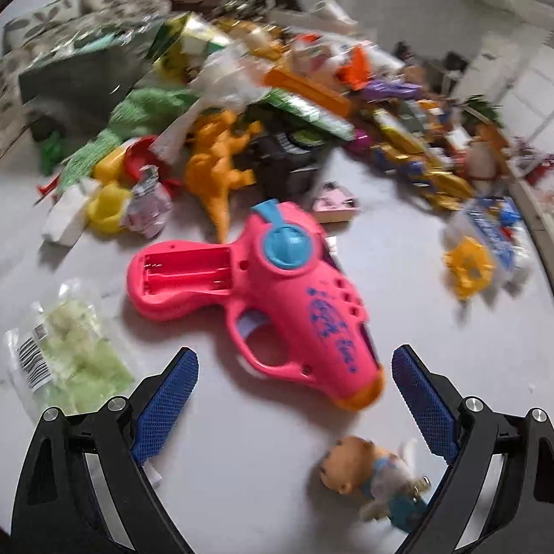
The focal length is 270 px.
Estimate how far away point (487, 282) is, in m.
0.19
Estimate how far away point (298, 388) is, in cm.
13.7
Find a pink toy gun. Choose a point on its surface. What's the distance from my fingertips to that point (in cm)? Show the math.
Where the fingertips would meet: pixel (296, 349), depth ≈ 13.1 cm
Pink toy gun: pixel (278, 271), depth ≈ 12.1 cm
Ahead = object depth − fingertip depth = 12.1 − 13.1 = -1.0 cm
Right of the fingertips ≈ -0.8 cm
Down from the fingertips ≈ -3.9 cm
Straight-line distance = √(ahead² + right² + down²) = √((-1.0)² + (-0.8)² + (-3.9)²) = 4.1 cm
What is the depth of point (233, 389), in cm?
12.8
